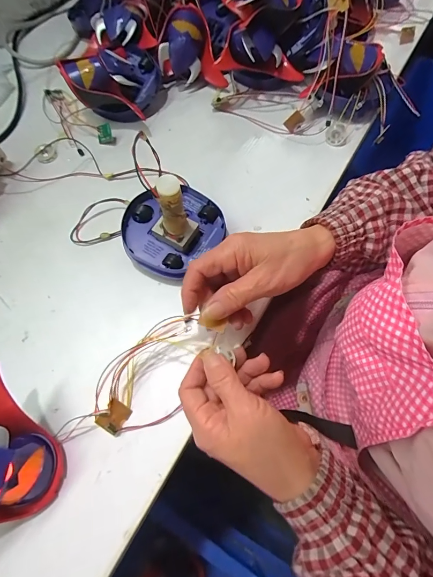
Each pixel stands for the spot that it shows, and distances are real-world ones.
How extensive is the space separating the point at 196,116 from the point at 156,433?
0.410 metres

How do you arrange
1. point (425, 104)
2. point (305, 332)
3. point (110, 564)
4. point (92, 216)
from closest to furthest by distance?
point (110, 564) < point (92, 216) < point (305, 332) < point (425, 104)

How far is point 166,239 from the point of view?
13.65 inches

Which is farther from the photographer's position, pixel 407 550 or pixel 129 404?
pixel 129 404

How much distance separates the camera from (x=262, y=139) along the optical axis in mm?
436

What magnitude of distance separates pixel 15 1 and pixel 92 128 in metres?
0.291

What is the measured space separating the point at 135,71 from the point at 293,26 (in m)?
0.222

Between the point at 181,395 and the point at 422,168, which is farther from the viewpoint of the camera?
the point at 422,168

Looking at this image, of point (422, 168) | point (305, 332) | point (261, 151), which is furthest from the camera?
point (305, 332)

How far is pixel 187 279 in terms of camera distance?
276 millimetres

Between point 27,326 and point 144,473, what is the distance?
0.618ft

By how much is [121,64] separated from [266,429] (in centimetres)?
48.6

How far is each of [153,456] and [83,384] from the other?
0.099m

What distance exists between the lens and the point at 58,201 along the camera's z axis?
15.98 inches

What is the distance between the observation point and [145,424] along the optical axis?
295 mm

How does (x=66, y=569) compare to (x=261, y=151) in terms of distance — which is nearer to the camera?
(x=66, y=569)

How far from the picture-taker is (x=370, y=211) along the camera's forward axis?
282 millimetres

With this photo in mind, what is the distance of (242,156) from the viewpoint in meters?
0.430

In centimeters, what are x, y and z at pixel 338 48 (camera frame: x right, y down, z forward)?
(15.4, -30.2, 40.0)

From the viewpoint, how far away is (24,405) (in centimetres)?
30.3

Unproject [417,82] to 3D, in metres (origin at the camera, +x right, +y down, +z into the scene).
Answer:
(0.440, -0.451, 0.696)

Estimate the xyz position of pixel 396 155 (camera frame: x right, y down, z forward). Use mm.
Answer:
(421, -310, 745)

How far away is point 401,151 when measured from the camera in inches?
29.15
